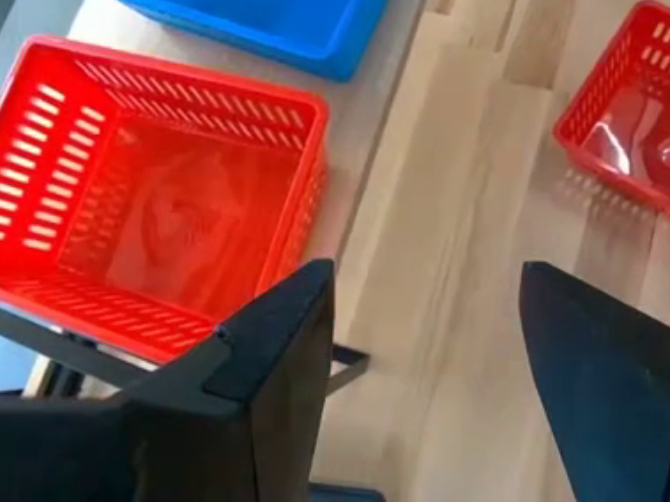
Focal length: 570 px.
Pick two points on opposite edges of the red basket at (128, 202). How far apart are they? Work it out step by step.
Actual size: about 11.5 cm
Edges: (83, 333), (185, 65)
Size in the image = sqrt((185 - 83)^2 + (333 - 65)^2) = 287 px
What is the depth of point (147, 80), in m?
0.262
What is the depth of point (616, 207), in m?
0.394
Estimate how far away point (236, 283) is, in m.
0.271
